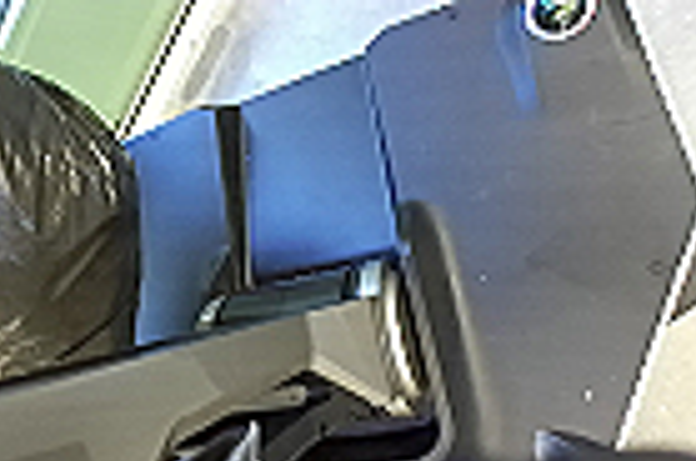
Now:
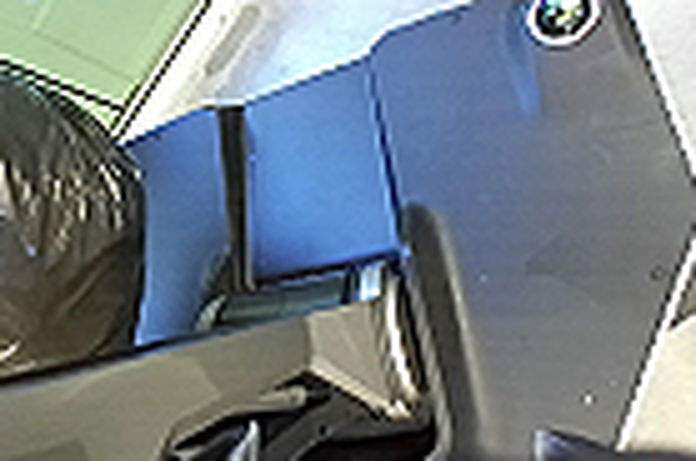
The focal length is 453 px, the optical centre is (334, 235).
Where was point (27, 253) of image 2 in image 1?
[24, 227]
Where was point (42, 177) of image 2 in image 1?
[33, 153]
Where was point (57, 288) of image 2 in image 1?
[56, 261]
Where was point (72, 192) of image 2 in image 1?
[64, 167]
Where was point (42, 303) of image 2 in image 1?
[42, 276]
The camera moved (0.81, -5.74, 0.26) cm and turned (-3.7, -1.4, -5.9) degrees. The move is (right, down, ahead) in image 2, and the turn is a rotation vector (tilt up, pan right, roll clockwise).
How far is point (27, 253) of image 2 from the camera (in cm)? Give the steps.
Match in image 1: (24, 227)
Lens distortion: small
With the camera's turn undone = (24, 227) rotated by (3.7, 1.4, 5.9) degrees = (42, 167)
Parallax in y = 167 - 253 = -86 px
Pixels from centre = 167 - 235 = -68 px
Depth = (focal length * move down - pixels from centre * move ahead) / parallax = (453 * (-5.74) - (-68) * 0.26) / (-86) = (-2600.22 - (-17.68)) / (-86) = -2582.54 / (-86) = 30.0 cm
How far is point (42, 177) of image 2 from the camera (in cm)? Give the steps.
Match in image 1: (33, 153)
Lens distortion: small
With the camera's turn undone = (33, 153) rotated by (3.7, 1.4, 5.9) degrees = (56, 94)
Parallax in y = 94 - 177 = -83 px
Pixels from centre = 94 - 235 = -141 px
Depth = (focal length * move down - pixels from centre * move ahead) / parallax = (453 * (-5.74) - (-141) * 0.26) / (-83) = (-2600.22 - (-36.66)) / (-83) = -2563.56 / (-83) = 30.9 cm
